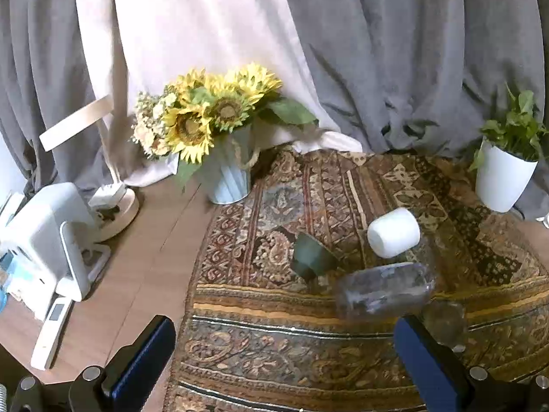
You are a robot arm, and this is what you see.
Question: With a barrier placed midway between the sunflower vase and the dark green cup located at (312, 255), which side of it in the image, left or right, would the arm reach to grab the sunflower vase?
Answer: left

Question: Sweeping the gripper from the image's right edge toward its left edge, which object does it meet first, the sunflower vase or the dark green cup located at (312, 255)?
Answer: the dark green cup

Question: With y pointing up, when moving the mouse from the sunflower vase to the dark green cup located at (312, 255), is the vertical offset positive or negative?
Answer: negative

